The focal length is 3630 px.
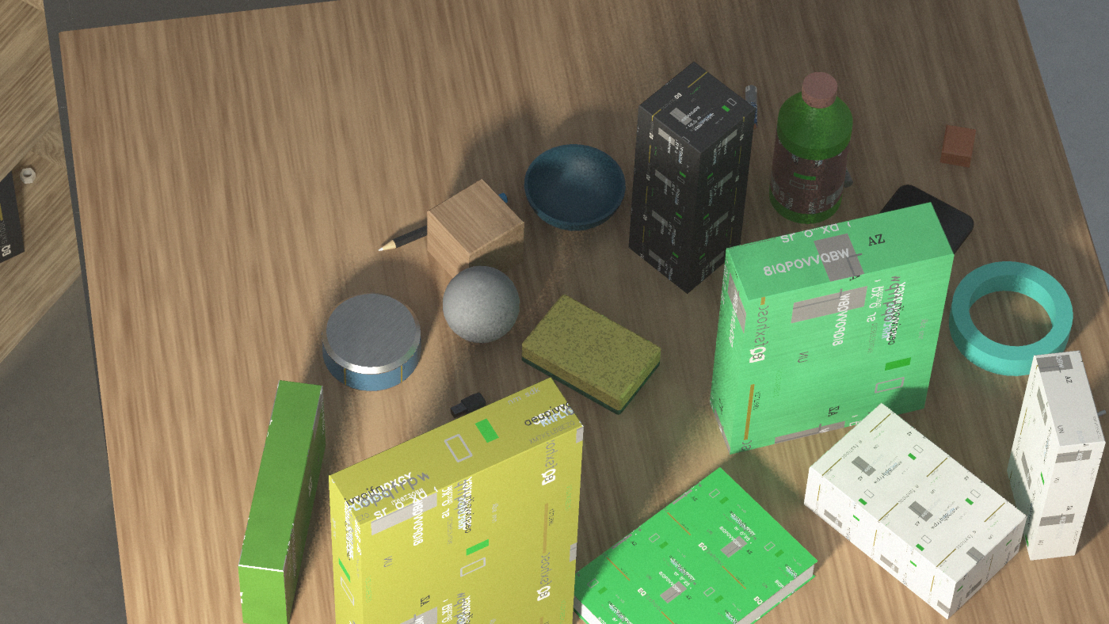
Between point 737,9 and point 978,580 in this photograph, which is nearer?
point 978,580

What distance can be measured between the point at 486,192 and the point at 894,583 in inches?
19.62

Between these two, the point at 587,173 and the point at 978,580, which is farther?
the point at 587,173

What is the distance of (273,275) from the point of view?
10.467ft

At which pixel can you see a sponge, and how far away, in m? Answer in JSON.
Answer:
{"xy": [591, 354], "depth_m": 3.120}

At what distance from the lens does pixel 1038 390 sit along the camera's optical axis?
2945mm

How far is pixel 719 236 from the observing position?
3164 mm

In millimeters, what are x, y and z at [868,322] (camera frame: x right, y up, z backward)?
(258, -9, -2987)

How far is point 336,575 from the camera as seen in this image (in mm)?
2818

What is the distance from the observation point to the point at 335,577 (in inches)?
111.16

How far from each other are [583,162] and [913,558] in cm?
50.7

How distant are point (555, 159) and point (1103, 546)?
60.1cm

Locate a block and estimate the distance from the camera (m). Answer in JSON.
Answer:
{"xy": [958, 146], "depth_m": 3.269}

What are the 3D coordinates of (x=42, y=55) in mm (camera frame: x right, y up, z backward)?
(-565, 284, -4006)

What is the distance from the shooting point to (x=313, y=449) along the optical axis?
3005 millimetres

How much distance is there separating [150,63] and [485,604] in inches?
28.09

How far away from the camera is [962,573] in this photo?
296.3cm

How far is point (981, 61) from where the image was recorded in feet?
10.989

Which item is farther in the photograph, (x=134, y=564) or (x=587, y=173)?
(x=587, y=173)
